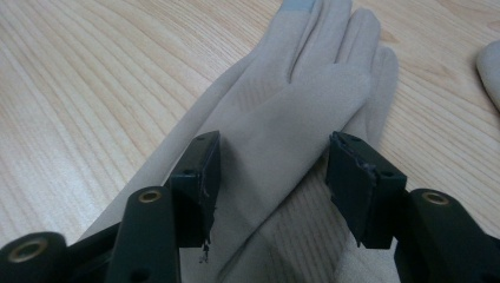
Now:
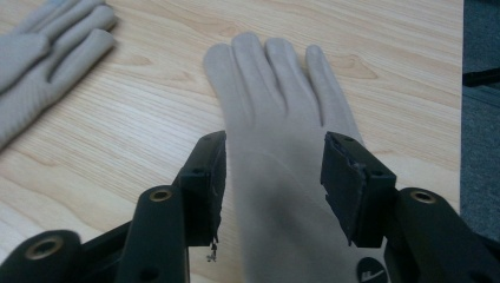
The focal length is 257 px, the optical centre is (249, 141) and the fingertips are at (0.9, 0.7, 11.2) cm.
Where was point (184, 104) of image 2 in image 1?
[444, 108]
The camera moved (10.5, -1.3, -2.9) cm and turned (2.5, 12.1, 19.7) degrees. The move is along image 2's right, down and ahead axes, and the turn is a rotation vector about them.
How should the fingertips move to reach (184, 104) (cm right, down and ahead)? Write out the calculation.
Match in image 1: (444, 108)
Lens distortion: small
Corrected for the turn = (444, 108) rotated by (-2.5, -12.1, -19.7) degrees = (352, 75)
Parallax in x = 352 − 184 = 168 px
Pixels from centre = 352 − 249 = 103 px
Depth = (focal length × move right − pixels from centre × move ahead) ÷ parallax = (257 × 10.5 − 103 × (-2.9)) ÷ 168 = (2698.5 − (-298.7)) ÷ 168 = 2997.2 ÷ 168 = 17.8 cm
Right of the camera = (x − centre x) × depth ÷ focal length = (184 − 249) × 17.8 ÷ 257 = -4.5 cm
Down from the camera = (y − centre y) × depth ÷ focal length = (104 − 141) × 17.8 ÷ 257 = -2.6 cm
From the fingertips = (right, down, depth) − fingertips = (-4.5, -2.6, 17.8) − (0.9, 0.7, 11.2) = (-5.4, -3.3, 6.6) cm
Between the fingers? no
